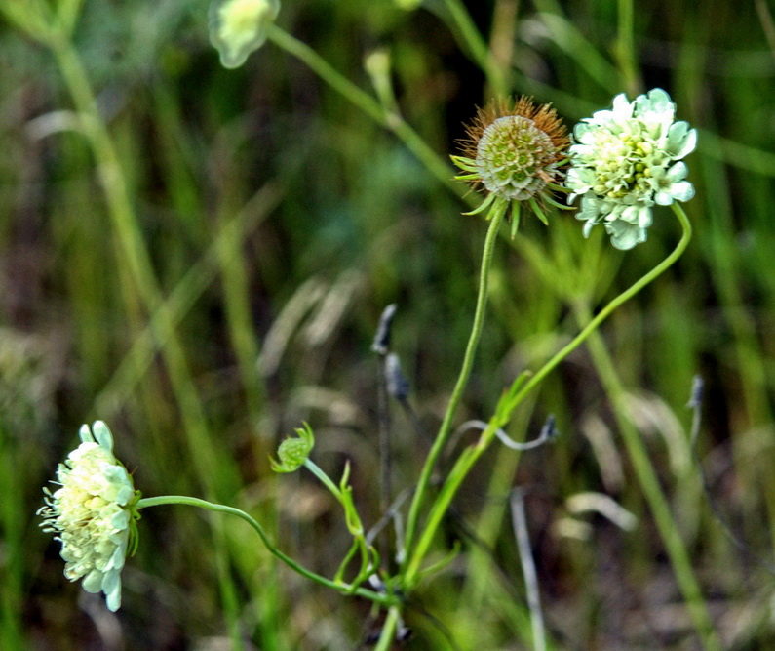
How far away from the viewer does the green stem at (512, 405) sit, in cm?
The green stem at (512, 405) has a depth from the camera of 21.7 cm.
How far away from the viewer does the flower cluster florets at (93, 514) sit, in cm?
The flower cluster florets at (93, 514) has a depth from the camera of 20.5 cm.
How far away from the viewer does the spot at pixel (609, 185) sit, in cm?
The spot at pixel (609, 185) has a depth from the camera of 20.0 cm.
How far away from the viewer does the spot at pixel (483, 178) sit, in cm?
The spot at pixel (483, 178) has a depth from the camera of 19.9 cm.
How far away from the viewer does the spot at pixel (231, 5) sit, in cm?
The spot at pixel (231, 5) has a depth from the camera of 27.8 cm.
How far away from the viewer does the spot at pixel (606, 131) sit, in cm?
The spot at pixel (606, 131) has a depth from the camera of 20.5 cm.
